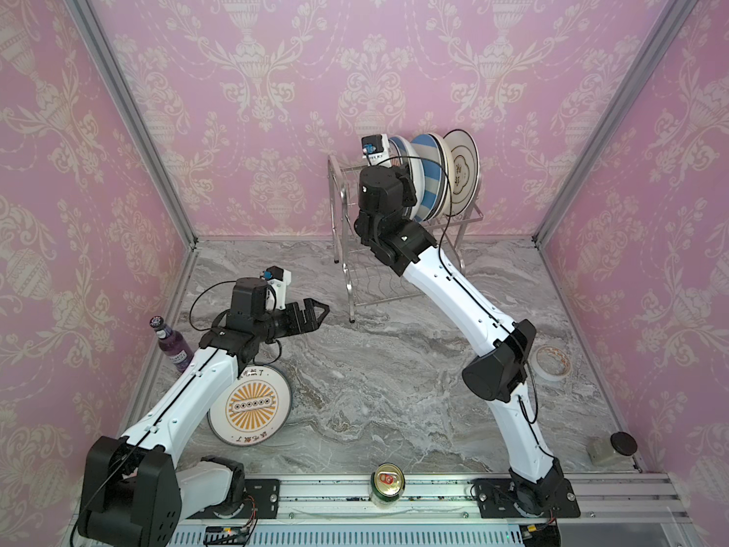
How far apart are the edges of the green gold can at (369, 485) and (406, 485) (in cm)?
6.7
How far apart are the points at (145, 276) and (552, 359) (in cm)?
112.1
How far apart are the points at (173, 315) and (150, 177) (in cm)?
40.0
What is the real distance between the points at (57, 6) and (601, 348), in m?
1.465
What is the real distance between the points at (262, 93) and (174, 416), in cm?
76.2
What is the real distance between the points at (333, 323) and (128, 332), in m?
0.529
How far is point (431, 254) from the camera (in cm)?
58.4
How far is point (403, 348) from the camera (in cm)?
98.1
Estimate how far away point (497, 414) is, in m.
0.622
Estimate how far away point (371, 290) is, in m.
1.102
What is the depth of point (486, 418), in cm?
85.9
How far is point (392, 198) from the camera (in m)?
0.564
